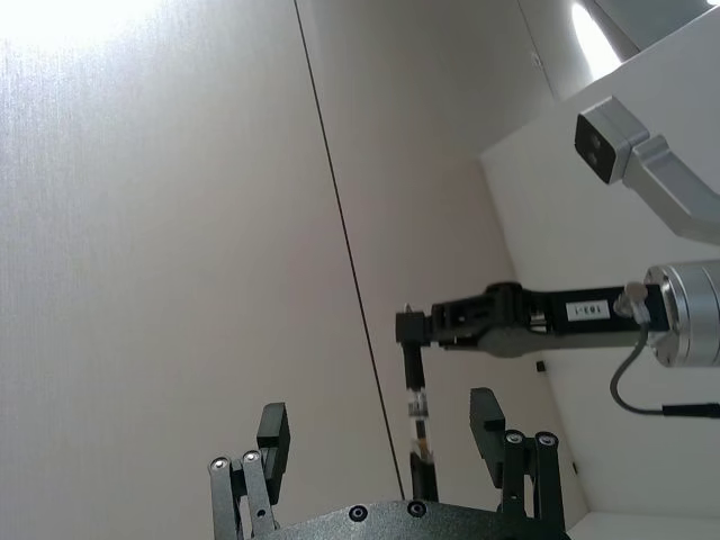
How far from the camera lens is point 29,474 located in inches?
12.34

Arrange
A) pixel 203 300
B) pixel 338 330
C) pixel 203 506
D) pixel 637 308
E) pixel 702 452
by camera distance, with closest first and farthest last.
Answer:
pixel 637 308
pixel 203 506
pixel 203 300
pixel 338 330
pixel 702 452

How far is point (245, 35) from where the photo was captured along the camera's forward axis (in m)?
0.581

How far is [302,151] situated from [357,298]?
0.206 meters

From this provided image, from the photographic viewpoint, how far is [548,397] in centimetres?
76.5

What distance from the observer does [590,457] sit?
27.54 inches

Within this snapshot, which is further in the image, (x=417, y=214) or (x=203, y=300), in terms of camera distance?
(x=417, y=214)

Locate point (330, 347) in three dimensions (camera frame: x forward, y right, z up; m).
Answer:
(0.519, -0.037, -0.098)

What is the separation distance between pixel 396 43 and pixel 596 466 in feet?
2.600

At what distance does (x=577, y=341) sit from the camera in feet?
0.814

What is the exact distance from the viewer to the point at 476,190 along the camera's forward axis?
82.5 centimetres

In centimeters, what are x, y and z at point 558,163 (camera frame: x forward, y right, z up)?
(73.6, 32.8, 16.6)

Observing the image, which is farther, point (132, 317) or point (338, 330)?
point (338, 330)

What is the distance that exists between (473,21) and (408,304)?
786mm

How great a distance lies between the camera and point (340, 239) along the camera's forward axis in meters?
0.577

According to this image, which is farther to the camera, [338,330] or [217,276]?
[338,330]

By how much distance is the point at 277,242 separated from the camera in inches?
20.28

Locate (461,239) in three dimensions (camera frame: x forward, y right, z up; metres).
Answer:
(0.748, 0.168, 0.041)

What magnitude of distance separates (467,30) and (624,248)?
2.100 ft

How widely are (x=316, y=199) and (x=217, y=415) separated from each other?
0.939 ft

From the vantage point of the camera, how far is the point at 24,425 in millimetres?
320

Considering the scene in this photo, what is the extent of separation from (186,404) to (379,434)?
233 millimetres

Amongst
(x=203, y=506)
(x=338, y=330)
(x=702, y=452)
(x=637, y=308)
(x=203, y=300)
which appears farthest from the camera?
(x=702, y=452)
